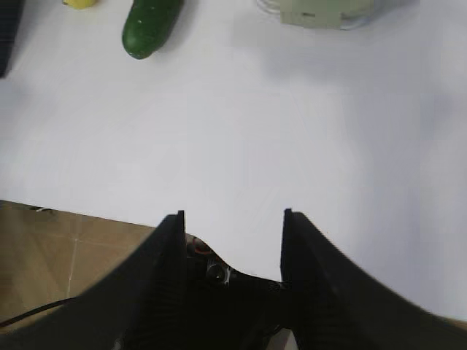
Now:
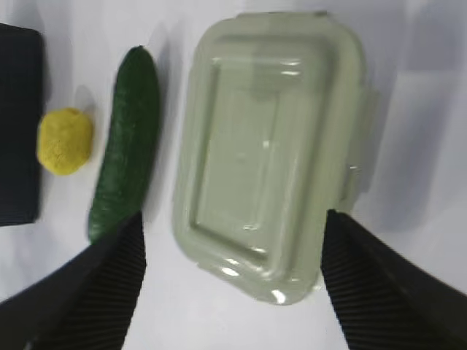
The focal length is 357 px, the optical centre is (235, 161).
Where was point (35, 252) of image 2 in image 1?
out of view
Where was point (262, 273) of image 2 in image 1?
out of view
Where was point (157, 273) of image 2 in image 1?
[183, 94]
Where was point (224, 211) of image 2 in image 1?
out of view
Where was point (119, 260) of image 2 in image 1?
on the gripper
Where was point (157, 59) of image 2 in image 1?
out of view
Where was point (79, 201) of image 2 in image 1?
[79, 45]
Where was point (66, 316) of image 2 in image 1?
on the gripper
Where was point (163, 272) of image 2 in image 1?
[190, 91]
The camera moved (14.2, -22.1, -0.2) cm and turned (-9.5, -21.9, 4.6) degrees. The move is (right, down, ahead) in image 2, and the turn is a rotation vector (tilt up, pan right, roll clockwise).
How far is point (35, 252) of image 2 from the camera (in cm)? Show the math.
Same point in image 1: out of view, so can't triangulate
Depth ≈ 46.1 cm
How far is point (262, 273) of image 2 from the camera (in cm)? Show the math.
Same point in image 1: out of view, so can't triangulate
Depth ≈ 17.9 cm
